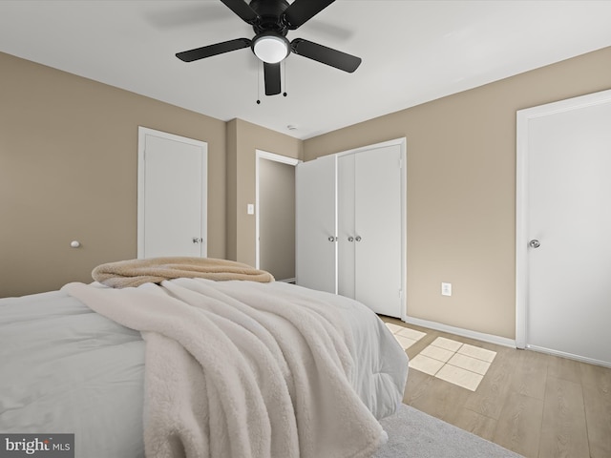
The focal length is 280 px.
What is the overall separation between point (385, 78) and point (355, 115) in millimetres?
874

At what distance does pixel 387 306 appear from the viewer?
341cm

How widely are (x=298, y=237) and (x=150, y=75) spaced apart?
2.67 m

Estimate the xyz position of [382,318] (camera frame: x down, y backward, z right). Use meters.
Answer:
(1.08, -3.41, 0.93)

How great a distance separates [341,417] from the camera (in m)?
0.86

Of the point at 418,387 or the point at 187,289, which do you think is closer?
the point at 187,289

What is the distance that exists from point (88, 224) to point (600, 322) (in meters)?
4.40

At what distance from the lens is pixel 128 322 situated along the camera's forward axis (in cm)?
89

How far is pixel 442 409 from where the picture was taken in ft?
5.50

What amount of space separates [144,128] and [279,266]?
301 centimetres

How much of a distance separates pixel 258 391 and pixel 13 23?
9.51 feet

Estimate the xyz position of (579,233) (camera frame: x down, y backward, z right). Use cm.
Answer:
(3, -226, 219)

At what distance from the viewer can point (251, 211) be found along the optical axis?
374 centimetres

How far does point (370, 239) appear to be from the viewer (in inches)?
139

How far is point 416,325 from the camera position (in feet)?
10.3

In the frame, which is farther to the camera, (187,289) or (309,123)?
(309,123)

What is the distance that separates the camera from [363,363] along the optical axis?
117cm

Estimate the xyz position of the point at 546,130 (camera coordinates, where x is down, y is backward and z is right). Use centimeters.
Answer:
(-84, -241, 206)

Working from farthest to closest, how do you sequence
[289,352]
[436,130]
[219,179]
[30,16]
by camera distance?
[219,179] → [436,130] → [30,16] → [289,352]

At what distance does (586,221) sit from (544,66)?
1371mm

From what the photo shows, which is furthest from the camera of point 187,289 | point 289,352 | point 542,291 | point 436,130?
point 436,130

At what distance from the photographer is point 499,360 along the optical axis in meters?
2.30

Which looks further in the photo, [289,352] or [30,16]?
[30,16]
